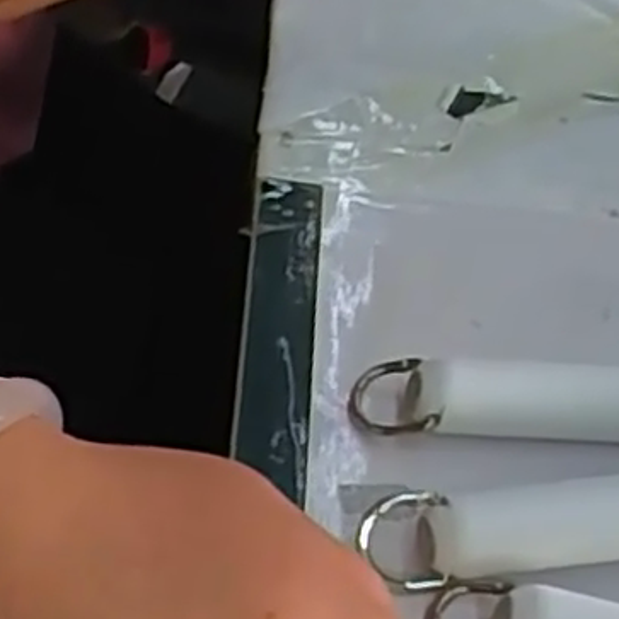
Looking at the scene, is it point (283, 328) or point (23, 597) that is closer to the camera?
point (23, 597)

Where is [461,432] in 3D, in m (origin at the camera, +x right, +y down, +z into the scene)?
(0.049, 0.040, 0.370)

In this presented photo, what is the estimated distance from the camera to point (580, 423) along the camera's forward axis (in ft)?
1.23

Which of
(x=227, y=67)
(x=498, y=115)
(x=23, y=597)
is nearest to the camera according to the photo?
(x=23, y=597)

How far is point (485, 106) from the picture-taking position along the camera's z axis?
500mm

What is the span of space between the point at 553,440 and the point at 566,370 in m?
0.02

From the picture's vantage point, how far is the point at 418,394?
1.201 ft

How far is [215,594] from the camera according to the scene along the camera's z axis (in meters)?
0.22

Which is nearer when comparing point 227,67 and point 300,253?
point 300,253

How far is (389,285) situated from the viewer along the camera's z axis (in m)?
0.42

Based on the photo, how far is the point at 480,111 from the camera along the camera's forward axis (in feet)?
1.63

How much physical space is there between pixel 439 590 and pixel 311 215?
16.1 centimetres

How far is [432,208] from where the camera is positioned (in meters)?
0.45

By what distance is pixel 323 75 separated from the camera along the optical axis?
0.50 m

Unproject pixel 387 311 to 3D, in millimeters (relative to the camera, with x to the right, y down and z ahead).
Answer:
(28, 1, 407)

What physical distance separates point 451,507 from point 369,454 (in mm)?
42

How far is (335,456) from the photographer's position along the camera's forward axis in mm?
363

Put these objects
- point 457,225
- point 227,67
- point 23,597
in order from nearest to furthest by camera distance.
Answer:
point 23,597 < point 457,225 < point 227,67

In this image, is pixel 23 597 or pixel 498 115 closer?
pixel 23 597

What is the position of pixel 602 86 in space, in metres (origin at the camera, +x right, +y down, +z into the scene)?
(0.131, -0.100, 0.525)

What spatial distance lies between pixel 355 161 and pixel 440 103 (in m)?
0.06

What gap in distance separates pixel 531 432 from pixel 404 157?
0.471 ft

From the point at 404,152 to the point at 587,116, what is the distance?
3.71 inches
